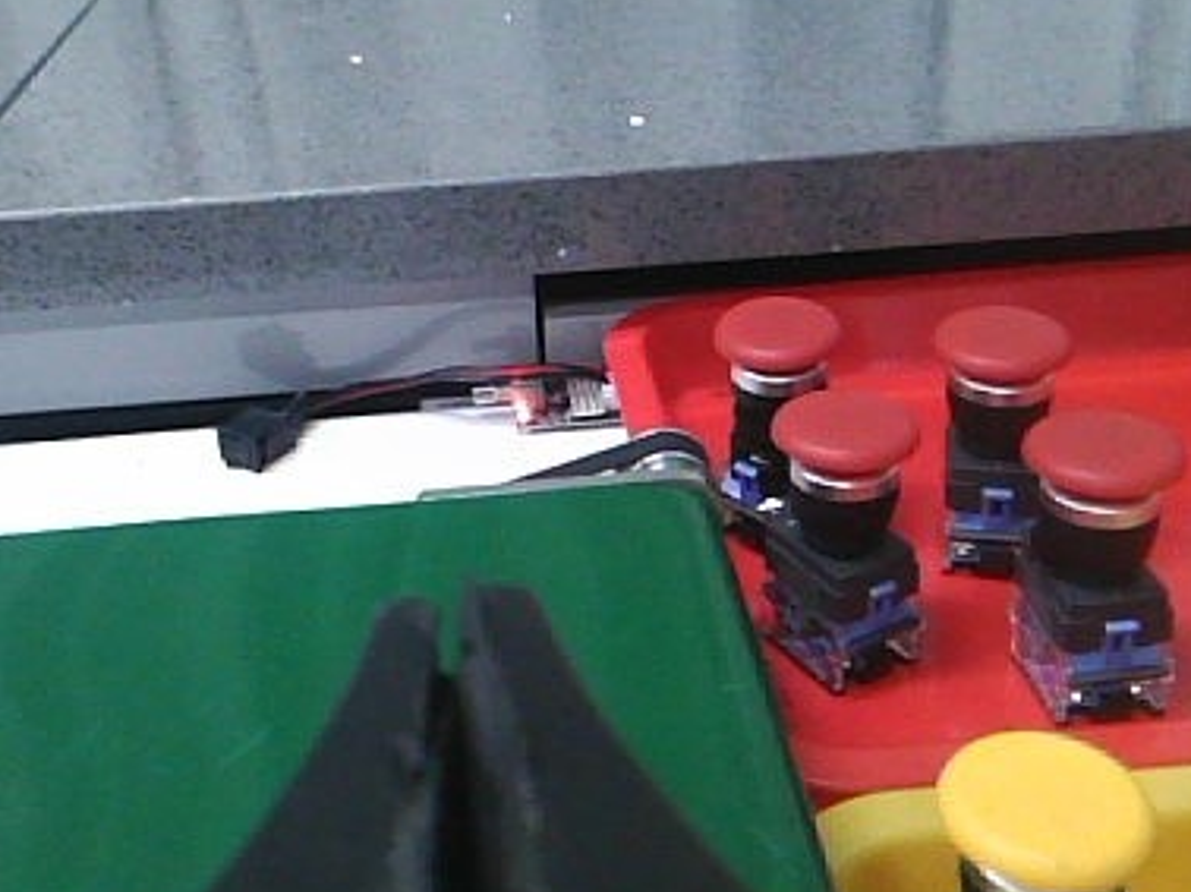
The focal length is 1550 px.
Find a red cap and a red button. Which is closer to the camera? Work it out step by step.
Red cap: at (776, 335), depth ≈ 45.9 cm
Red button: at (852, 436), depth ≈ 40.7 cm
Compare the depths: 40.7 < 45.9
Closer: red button
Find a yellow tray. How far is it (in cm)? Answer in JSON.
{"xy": [886, 846], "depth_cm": 34.6}
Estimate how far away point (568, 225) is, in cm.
55.4
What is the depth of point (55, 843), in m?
0.311
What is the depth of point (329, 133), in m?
0.605
